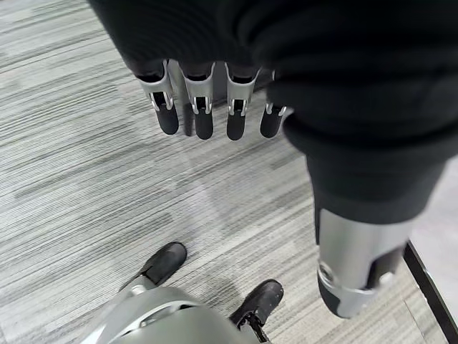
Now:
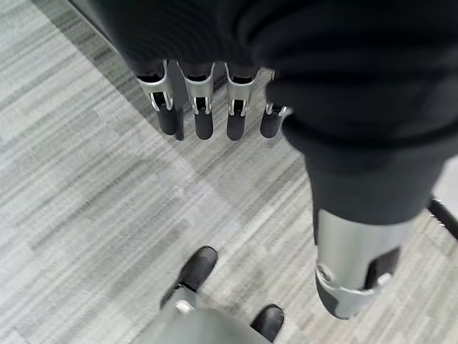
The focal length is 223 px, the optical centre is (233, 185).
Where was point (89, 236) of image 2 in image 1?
[72, 201]
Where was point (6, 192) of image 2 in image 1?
[9, 136]
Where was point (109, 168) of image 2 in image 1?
[112, 143]
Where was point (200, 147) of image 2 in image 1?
[204, 148]
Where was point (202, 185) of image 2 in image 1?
[196, 185]
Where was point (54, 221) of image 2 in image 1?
[44, 177]
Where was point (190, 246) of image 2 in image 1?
[166, 240]
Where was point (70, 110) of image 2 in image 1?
[93, 76]
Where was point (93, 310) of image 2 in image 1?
[53, 274]
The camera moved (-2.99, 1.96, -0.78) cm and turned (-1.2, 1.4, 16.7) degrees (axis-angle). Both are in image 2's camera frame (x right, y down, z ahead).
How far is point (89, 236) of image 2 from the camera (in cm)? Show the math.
In image 1: (72, 201)
Lens distortion: small
Corrected for the turn = (72, 201) rotated by (1.2, -1.4, -16.7) degrees = (75, 244)
Disparity in x = 75 - 89 = -14 px
Pixels from centre = 75 - 233 = -158 px
Depth = (focal length · move right - pixels from centre · move ahead) / disparity = (223 · (-2.99) - (-158) · (-0.78)) / (-14) = (-666.77 - 123.24) / (-14) = -790.01 / (-14) = 56.4 cm
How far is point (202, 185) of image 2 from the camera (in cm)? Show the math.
In image 1: (196, 185)
Lens distortion: small
Corrected for the turn = (196, 185) rotated by (1.2, -1.4, -16.7) degrees = (191, 192)
Disparity in x = 191 - 202 = -11 px
Pixels from centre = 191 - 233 = -42 px
Depth = (focal length · move right - pixels from centre · move ahead) / disparity = (223 · (-2.99) - (-42) · (-0.78)) / (-11) = (-666.77 - 32.76) / (-11) = -699.53 / (-11) = 63.6 cm
